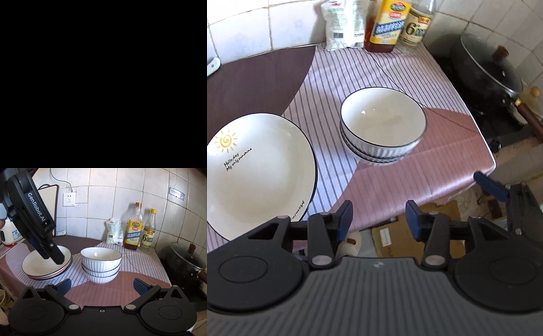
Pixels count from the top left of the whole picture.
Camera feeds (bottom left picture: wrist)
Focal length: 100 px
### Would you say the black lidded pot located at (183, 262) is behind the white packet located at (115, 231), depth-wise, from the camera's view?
no

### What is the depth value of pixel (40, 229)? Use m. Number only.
0.08

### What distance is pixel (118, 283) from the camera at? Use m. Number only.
0.31

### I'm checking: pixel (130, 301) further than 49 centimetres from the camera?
no

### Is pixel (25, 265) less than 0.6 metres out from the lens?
yes

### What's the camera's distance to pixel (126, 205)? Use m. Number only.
0.46

